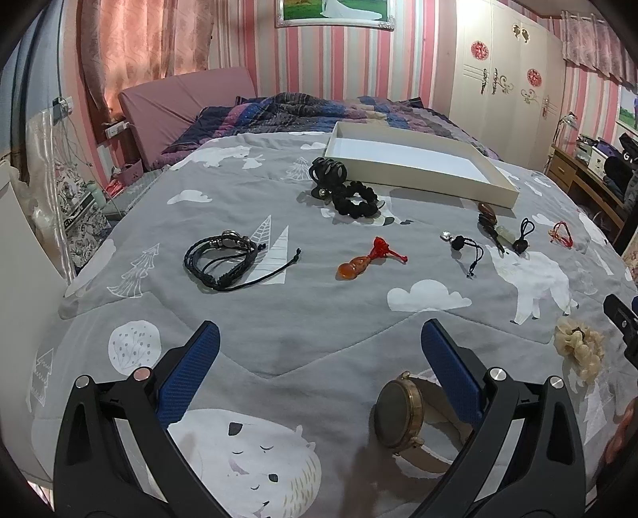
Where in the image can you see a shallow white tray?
(419, 165)

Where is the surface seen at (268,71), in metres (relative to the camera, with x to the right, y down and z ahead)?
(-0.604, -2.221, 2.355)

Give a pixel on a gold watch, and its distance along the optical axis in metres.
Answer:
(399,411), 0.108 metres

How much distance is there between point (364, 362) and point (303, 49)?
124.57 inches

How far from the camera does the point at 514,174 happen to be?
1.474 feet

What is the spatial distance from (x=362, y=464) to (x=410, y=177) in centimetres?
34.1

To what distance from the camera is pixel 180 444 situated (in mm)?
104

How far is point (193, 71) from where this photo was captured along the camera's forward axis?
58.33 inches

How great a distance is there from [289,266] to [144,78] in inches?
71.06

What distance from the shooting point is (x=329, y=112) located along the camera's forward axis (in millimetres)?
1584

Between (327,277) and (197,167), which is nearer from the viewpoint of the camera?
(327,277)

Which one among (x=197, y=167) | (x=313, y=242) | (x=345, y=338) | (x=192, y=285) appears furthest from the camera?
(x=197, y=167)

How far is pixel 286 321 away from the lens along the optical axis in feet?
0.598

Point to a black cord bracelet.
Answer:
[221,255]

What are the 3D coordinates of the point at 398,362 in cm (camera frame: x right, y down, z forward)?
(5.7, 7.7, 15.7)

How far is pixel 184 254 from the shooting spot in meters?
0.231

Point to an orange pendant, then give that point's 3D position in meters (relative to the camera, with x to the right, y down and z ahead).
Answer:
(359,263), at (0.037, 0.008, 0.224)

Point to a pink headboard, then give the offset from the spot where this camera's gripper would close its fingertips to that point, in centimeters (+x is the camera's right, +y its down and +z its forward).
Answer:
(184, 108), offset (-99.9, -112.1, 126.2)

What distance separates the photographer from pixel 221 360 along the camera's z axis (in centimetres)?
15.6

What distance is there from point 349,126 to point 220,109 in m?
1.482

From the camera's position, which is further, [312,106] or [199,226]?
[312,106]

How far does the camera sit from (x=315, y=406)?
13.5cm
